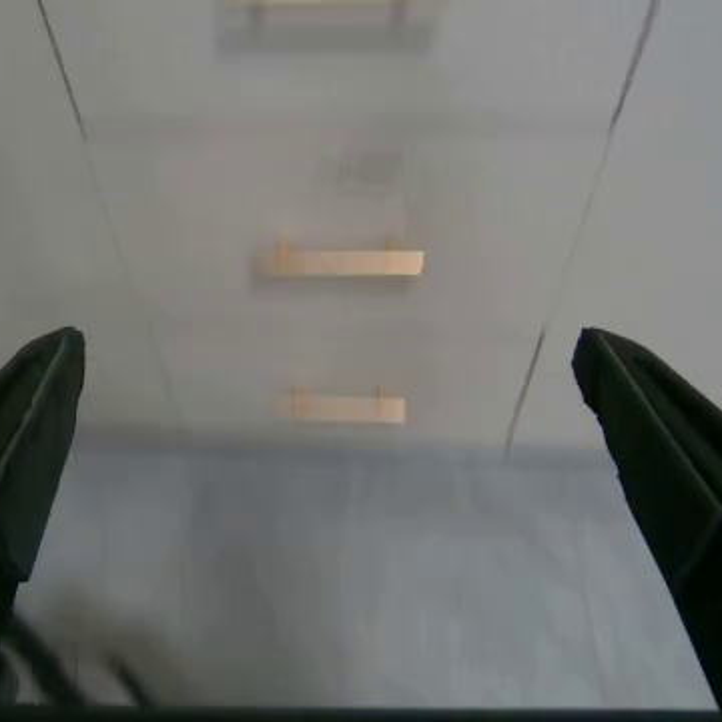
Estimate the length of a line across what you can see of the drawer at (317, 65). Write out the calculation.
Real size ≈ 39.0 cm
Opposite edges: (67, 65), (626, 65)
Size in pixels = 626 - 67 = 559 px
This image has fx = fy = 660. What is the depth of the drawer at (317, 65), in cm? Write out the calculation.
Depth = focal length × real size / size in pixels = 660 × 39.0 / 559 = 46.0 cm
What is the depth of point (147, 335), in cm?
72.3
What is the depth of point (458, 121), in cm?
48.6
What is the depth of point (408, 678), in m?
0.732
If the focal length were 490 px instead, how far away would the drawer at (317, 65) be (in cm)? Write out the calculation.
Depth = focal length × real size / size in pixels = 490 × 39.0 / 559 = 34.2 cm
